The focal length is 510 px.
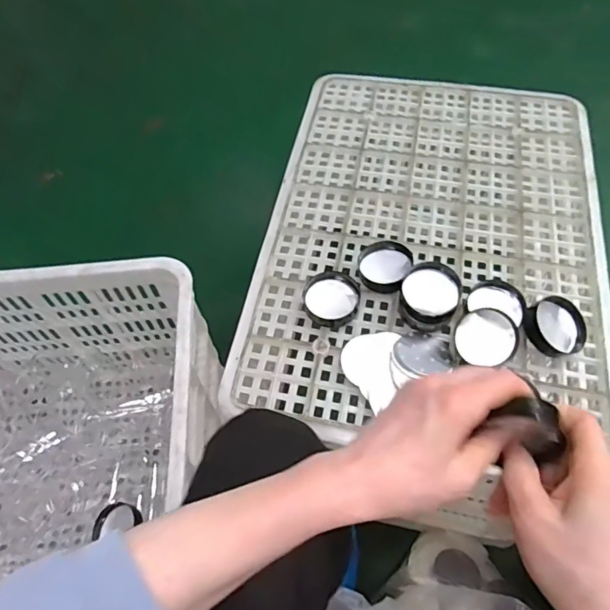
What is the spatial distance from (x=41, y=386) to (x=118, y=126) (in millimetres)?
1337

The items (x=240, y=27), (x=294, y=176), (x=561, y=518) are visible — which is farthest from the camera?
(x=240, y=27)

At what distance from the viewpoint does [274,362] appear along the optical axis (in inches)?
22.03

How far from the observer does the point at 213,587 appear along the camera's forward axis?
1.018 ft

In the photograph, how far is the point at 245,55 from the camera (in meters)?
2.084

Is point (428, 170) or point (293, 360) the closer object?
point (293, 360)

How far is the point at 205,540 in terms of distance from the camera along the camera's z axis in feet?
1.028

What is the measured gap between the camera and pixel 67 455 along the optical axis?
792 millimetres

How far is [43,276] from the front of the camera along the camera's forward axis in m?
0.670

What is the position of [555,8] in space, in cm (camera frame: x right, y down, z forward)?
(87.3, -103.4, 177.4)

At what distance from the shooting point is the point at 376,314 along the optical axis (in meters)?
0.588

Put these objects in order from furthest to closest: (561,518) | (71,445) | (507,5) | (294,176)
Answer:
(507,5) → (71,445) → (294,176) → (561,518)

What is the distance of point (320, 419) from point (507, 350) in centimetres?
20.8

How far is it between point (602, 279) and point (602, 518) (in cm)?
36.3

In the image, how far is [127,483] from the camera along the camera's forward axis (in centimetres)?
80.4

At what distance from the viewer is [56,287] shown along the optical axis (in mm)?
689

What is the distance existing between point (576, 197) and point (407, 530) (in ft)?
1.676

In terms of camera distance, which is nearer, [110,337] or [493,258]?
[493,258]

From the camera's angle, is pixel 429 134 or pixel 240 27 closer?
pixel 429 134

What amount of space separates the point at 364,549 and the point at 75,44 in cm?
188.4

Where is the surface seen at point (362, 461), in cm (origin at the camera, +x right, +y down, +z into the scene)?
(3.6, 9.9, 32.2)

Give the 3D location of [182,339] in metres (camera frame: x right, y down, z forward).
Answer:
(-0.148, 0.041, 0.612)

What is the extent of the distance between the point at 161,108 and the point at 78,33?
14.33 inches
